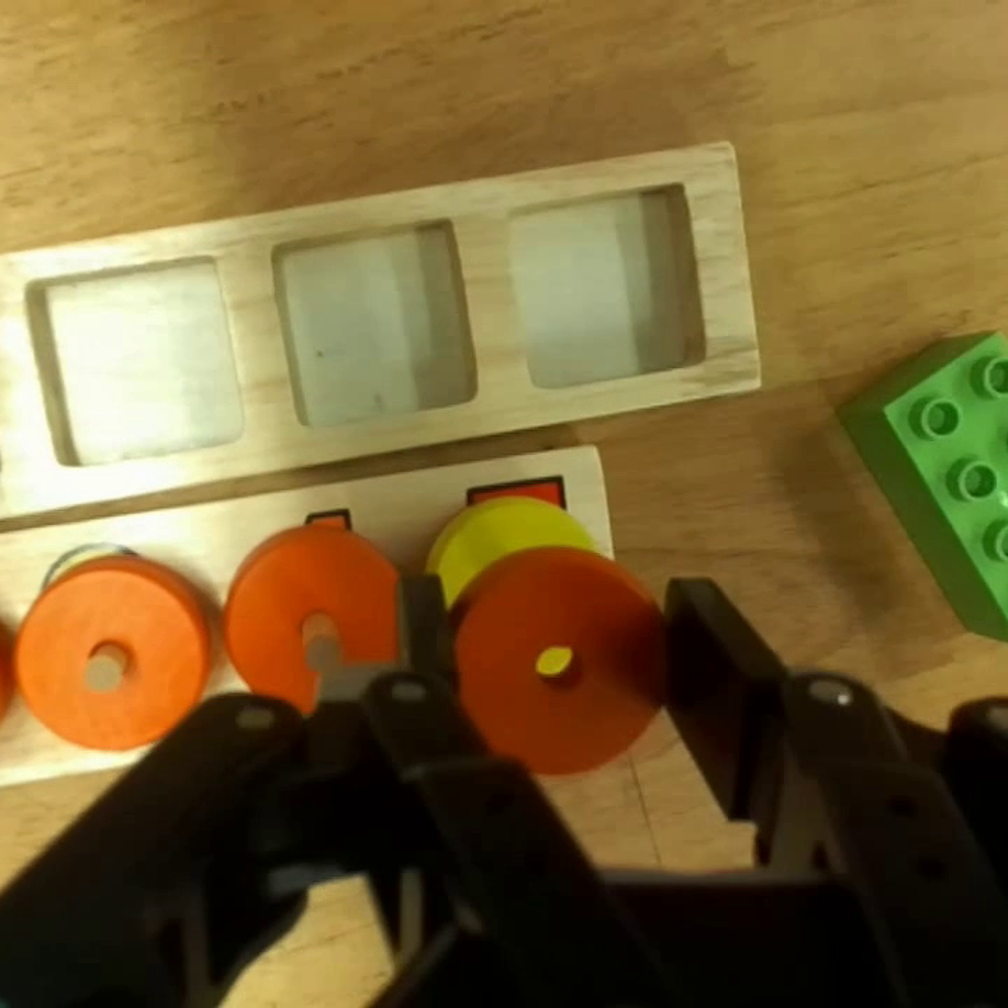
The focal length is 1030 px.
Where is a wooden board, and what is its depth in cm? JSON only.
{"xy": [378, 324], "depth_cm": 22.1}
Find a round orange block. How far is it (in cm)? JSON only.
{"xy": [559, 625], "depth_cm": 15.9}
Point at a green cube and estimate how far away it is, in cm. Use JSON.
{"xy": [963, 450], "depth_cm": 21.8}
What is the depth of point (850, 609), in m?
0.240
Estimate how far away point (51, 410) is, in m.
0.212
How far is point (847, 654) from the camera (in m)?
0.240
